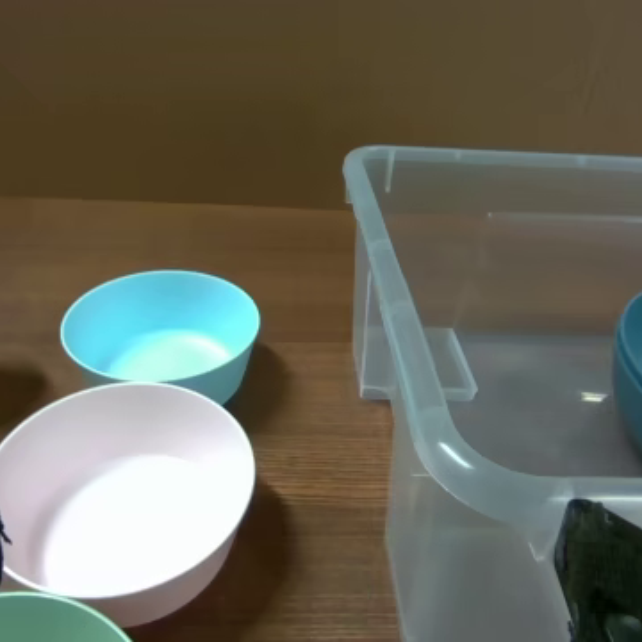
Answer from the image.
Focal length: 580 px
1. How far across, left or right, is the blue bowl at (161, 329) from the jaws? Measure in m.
left: 0.089 m
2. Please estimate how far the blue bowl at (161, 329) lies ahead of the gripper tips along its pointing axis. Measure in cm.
30.5 cm
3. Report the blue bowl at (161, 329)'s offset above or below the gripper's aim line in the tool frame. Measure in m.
down: 0.117 m
